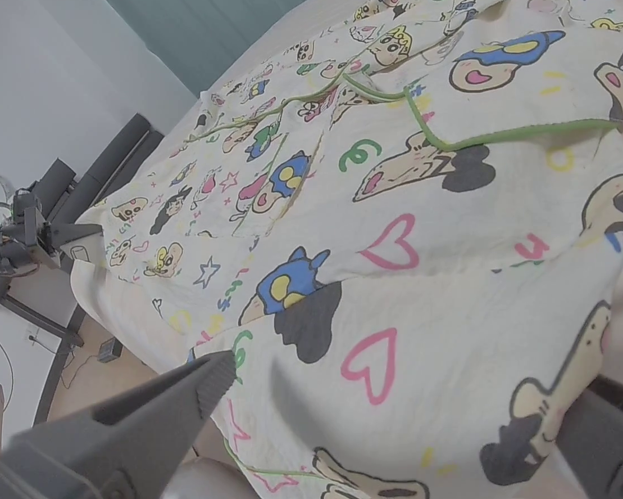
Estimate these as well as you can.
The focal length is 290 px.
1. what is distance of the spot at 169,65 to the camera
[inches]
~78.5in.
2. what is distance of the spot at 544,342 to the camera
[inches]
~2.3in.
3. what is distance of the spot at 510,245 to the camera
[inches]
~2.8in.
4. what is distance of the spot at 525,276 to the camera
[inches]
~2.6in.
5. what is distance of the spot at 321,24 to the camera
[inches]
~19.2in.
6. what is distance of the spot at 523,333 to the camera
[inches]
~2.5in.
